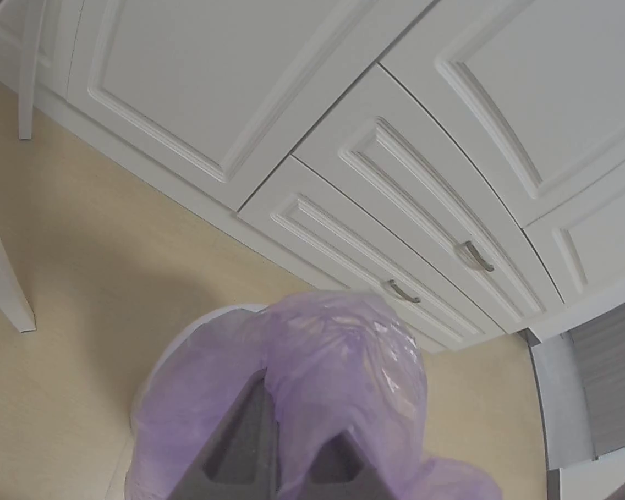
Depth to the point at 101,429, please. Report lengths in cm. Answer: The depth is 29.6 cm.
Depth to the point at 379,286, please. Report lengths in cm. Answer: The depth is 65.3 cm.
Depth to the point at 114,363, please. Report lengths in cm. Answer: The depth is 35.1 cm.
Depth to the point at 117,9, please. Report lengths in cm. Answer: The depth is 25.7 cm.
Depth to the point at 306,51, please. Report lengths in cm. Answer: The depth is 30.6 cm.
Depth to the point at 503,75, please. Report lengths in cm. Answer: The depth is 28.9 cm.
